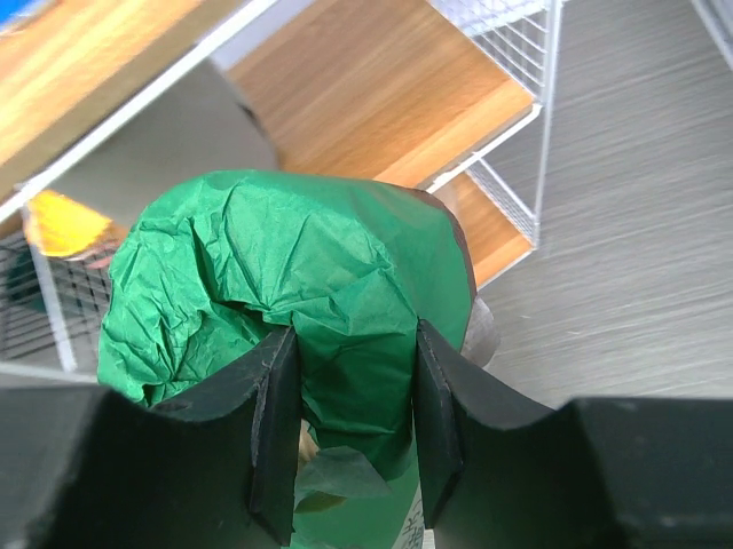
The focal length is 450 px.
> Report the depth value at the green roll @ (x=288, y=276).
I'd estimate 12.1 cm.
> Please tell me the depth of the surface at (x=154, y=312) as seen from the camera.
I'd say 13.3 cm.
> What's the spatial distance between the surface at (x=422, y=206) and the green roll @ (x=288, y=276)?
It comes to 6.2 cm.
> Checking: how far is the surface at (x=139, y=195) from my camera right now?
23.7 cm.
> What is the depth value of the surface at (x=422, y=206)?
About 16.0 cm from the camera.
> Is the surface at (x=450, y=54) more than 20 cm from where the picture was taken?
yes
